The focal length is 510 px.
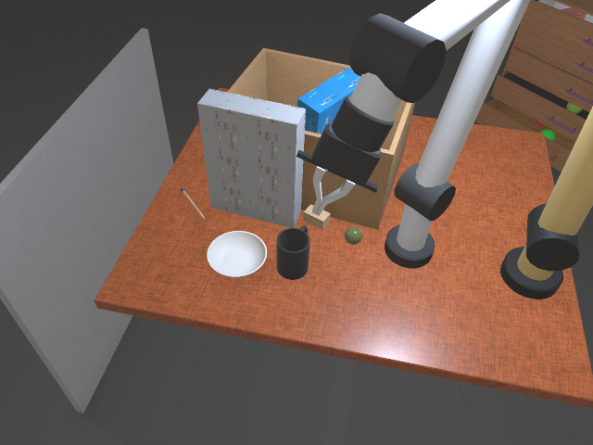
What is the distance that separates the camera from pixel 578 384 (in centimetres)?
93.1

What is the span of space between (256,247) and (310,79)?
0.47 metres

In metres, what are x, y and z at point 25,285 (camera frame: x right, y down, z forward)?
(-0.596, 0.138, 1.130)

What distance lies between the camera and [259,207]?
3.804 feet

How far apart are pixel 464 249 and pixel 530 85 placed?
5.797ft

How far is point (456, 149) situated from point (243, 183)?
0.45m

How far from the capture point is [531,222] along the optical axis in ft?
3.32

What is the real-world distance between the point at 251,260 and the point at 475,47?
1.958ft

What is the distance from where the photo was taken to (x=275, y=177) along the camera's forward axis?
1079 millimetres

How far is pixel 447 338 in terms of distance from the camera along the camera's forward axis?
98.8 centimetres

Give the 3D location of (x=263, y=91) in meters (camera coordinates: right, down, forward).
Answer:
(-0.087, -0.345, 1.352)

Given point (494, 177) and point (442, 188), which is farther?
point (494, 177)

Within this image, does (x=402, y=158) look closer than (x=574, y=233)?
No

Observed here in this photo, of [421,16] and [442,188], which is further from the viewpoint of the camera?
[442,188]

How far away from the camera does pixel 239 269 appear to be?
108.6 centimetres

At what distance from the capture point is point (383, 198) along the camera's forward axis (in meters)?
1.11

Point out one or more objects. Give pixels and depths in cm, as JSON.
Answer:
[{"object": "mug", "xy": [296, 260], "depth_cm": 103.1}, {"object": "ball", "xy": [353, 235], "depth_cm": 111.9}, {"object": "block", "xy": [316, 220], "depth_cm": 116.6}, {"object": "bowl", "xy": [236, 254], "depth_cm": 111.3}]

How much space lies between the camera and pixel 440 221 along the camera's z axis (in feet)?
3.95
